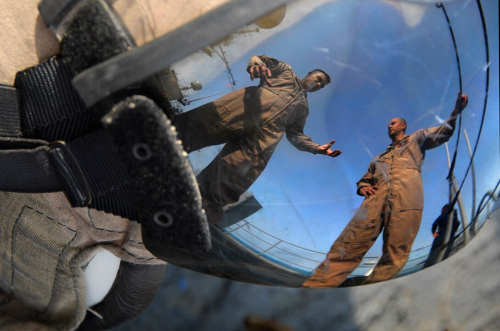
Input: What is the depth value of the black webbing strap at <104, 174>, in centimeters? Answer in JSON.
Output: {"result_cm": 25.5}
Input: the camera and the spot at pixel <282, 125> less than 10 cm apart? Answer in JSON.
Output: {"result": false}
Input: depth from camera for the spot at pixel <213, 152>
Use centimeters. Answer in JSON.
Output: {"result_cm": 25.5}
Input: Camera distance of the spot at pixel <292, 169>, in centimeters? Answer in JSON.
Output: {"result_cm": 25.3}
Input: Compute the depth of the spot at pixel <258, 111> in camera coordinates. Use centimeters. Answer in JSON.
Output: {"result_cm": 24.7}
